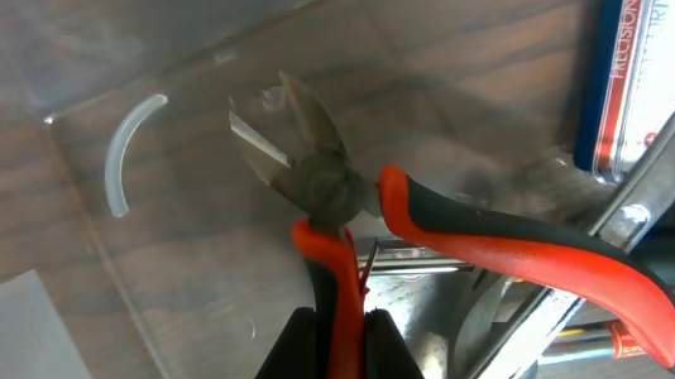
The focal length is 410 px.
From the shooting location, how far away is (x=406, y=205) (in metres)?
0.086

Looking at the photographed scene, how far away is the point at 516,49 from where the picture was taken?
0.374 feet

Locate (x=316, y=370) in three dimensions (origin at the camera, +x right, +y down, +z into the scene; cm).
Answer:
(-0.4, 3.4, 7.7)

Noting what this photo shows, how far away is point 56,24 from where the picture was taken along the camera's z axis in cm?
11.6

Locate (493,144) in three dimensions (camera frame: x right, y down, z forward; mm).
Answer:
(46, -13, 119)

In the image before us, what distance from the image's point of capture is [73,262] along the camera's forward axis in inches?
5.09

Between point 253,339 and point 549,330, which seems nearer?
point 549,330

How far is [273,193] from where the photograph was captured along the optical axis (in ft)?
0.403

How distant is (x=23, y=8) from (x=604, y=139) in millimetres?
165

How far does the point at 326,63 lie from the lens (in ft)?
0.380

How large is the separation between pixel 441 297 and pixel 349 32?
3.30 inches

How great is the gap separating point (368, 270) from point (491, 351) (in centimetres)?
3.9

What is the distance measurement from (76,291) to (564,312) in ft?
0.461

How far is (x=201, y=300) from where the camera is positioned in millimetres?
130

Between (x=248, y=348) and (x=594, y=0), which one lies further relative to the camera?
(x=248, y=348)

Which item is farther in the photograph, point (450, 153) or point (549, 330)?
point (450, 153)

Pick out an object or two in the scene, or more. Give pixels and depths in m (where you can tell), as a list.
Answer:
- blue card pack (654, 60): 0.104 m
- cutters (320, 178)

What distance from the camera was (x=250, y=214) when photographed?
12.4 centimetres
